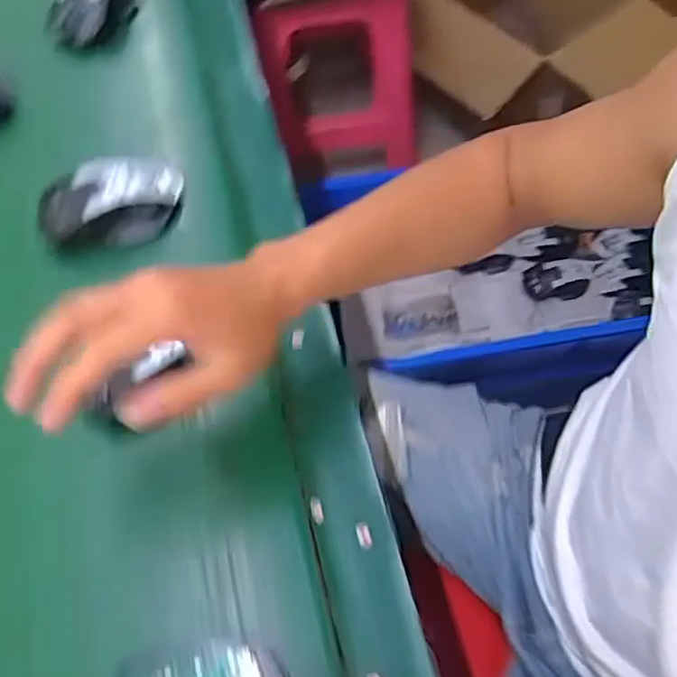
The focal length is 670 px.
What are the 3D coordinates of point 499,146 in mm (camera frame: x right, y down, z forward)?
(110, -131, 461)

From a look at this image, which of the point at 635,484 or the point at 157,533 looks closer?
the point at 635,484

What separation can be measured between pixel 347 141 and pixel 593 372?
69.7cm

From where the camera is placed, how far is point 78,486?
59.8 centimetres

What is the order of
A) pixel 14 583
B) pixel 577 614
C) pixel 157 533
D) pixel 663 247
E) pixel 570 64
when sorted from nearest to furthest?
pixel 663 247
pixel 577 614
pixel 14 583
pixel 157 533
pixel 570 64

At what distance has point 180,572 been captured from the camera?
0.595 m

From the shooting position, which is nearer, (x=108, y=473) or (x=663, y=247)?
(x=663, y=247)

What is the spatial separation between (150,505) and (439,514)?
0.262m

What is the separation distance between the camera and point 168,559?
598 millimetres

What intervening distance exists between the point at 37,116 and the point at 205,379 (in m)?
0.432

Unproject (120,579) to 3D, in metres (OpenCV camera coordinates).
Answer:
(-0.187, 0.207, 0.580)

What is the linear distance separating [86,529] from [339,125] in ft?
3.382

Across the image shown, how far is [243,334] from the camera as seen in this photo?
0.367m

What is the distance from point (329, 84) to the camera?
1.711 m

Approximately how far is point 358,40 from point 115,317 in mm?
1454

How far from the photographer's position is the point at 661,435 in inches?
13.26

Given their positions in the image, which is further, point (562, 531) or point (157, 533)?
point (157, 533)

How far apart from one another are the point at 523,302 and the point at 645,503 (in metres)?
0.802

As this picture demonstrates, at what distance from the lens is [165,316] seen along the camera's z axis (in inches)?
13.74

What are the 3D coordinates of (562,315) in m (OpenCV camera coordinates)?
(0.378, -0.039, 1.138)

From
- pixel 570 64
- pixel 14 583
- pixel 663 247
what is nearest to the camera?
pixel 663 247

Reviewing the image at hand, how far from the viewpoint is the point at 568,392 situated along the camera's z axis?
109.7cm

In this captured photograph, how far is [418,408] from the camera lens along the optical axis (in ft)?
2.104
